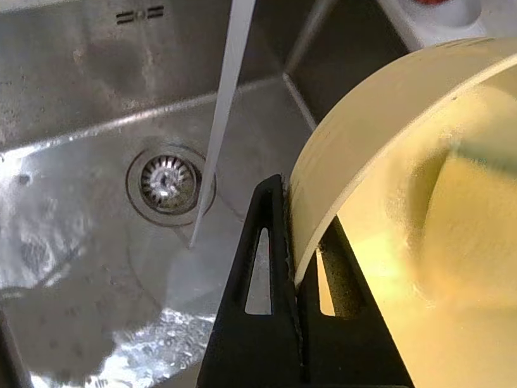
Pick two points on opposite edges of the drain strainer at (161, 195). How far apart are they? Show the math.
Actual span: about 11.1 cm
Endpoints: (158, 224), (168, 144)
Span in pixels = sqrt((168 - 158)^2 + (224 - 144)^2) = 81 px
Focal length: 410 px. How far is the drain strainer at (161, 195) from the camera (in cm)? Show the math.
Depth = focal length * actual span / span in pixels = 410 * 11.1 / 81 = 56.2 cm
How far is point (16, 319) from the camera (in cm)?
46.2
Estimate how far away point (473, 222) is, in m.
0.158
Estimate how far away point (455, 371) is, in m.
0.149
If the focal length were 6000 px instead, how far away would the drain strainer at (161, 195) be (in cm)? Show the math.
Depth = focal length * actual span / span in pixels = 6000 * 11.1 / 81 = 822.2 cm
